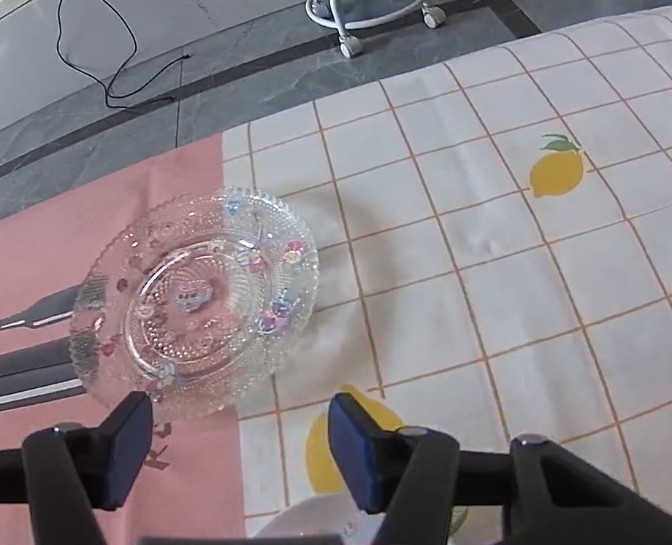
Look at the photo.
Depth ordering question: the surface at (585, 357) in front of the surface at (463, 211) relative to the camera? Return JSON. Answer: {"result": true}
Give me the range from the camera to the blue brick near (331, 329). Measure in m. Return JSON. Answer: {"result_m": null}
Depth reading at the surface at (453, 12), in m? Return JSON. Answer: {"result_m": 1.06}
